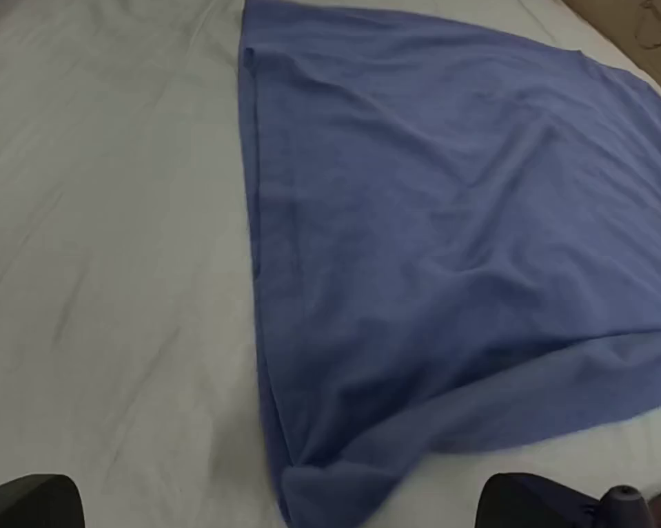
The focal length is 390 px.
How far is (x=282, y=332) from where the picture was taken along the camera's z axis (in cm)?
17.3

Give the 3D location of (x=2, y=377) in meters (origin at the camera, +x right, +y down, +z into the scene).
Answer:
(-0.150, 0.050, 0.132)

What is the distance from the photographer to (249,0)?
39.0cm

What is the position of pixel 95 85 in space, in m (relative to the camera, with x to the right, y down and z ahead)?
(-0.188, -0.154, 0.266)

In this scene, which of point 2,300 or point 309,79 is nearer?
point 2,300

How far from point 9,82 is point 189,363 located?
0.350m

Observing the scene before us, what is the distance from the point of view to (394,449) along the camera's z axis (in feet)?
0.497

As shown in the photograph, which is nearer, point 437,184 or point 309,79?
point 437,184

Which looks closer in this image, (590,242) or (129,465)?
(129,465)

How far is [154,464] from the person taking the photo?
129mm

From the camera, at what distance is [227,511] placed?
126 millimetres

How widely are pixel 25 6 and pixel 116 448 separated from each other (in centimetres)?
68.0

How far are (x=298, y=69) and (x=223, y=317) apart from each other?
225 mm

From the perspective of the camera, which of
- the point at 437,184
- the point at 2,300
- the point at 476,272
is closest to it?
the point at 2,300

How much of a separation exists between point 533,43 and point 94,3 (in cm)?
60.7

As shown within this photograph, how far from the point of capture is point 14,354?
0.140 metres

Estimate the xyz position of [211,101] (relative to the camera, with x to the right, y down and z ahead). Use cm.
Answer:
(-8.3, -12.0, 26.2)

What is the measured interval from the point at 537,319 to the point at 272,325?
147mm

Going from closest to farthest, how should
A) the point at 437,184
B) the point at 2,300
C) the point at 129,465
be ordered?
the point at 129,465 < the point at 2,300 < the point at 437,184

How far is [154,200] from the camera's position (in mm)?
203

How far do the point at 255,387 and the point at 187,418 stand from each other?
3.2 cm

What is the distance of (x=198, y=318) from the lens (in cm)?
16.9

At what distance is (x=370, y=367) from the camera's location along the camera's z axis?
172 mm
